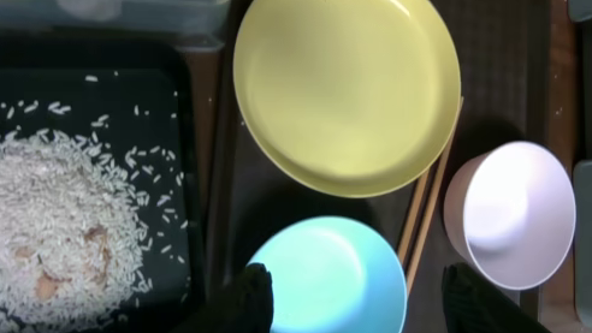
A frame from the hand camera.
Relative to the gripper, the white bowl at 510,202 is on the right.
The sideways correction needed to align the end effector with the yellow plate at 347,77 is 0.006 m left.
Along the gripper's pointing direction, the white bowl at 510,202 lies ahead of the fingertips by 0.239 m.
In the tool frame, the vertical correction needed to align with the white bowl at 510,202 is 0.141 m down.
